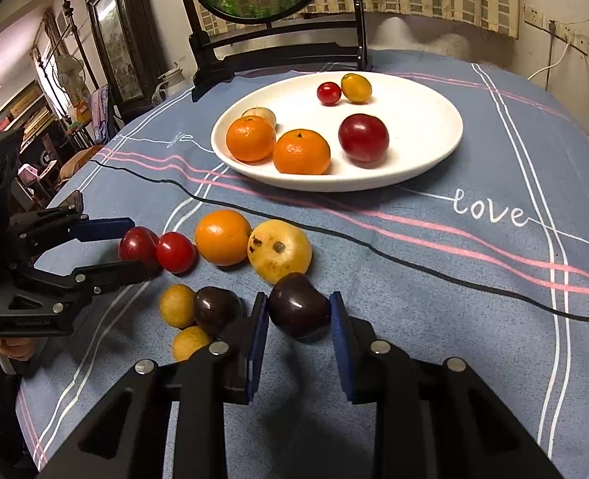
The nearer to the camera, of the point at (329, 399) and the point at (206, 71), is the point at (329, 399).
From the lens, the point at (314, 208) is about 0.184 m away.
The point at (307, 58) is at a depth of 0.384 m.
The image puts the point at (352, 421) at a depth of 0.099 m.
